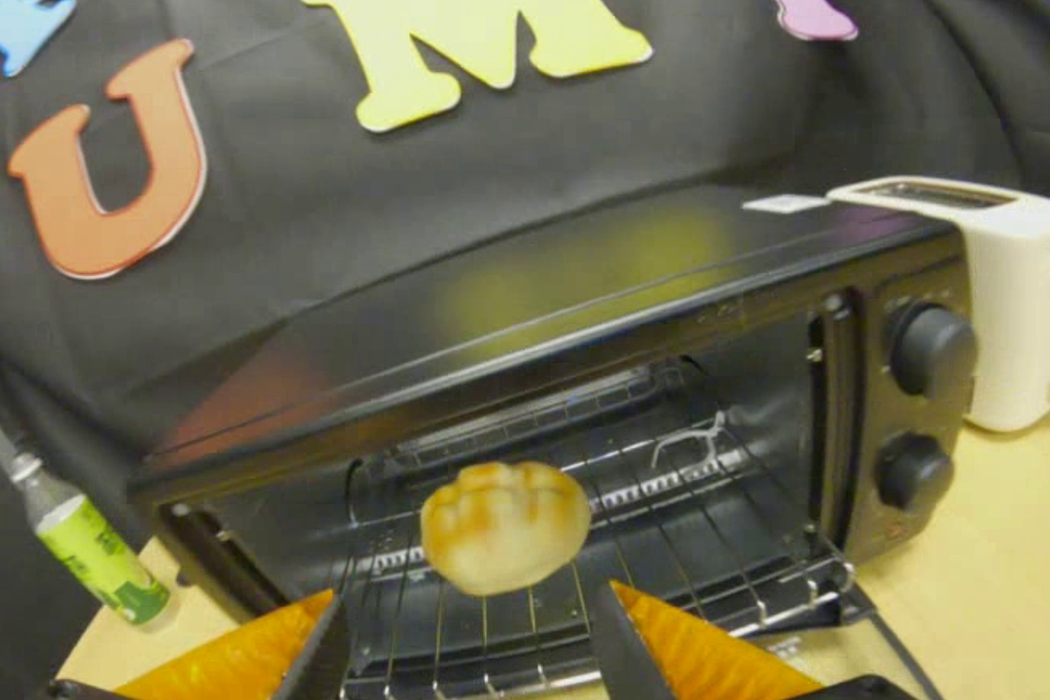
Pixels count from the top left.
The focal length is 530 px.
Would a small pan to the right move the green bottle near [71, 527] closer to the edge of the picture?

yes

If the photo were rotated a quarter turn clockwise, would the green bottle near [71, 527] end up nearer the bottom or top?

top

